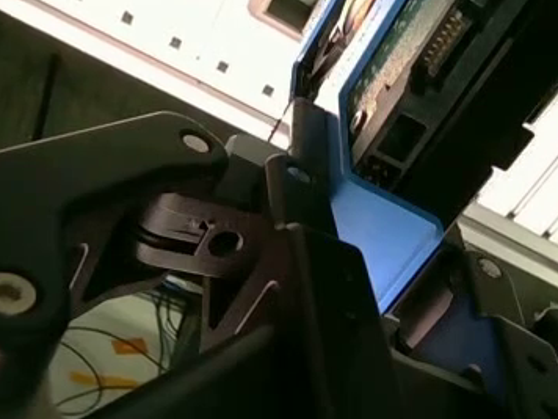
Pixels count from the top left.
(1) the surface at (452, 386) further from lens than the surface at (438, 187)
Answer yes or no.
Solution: no
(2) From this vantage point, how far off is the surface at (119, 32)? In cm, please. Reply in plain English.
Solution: Close to 48.5 centimeters.
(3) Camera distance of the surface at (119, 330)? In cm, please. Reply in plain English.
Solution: About 154.2 centimeters from the camera.
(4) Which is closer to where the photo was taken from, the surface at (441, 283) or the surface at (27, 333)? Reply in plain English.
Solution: the surface at (27, 333)
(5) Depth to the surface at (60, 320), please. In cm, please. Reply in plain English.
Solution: Approximately 7.3 centimeters.
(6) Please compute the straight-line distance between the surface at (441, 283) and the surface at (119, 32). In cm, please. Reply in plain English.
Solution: My estimate is 41.6 centimeters.
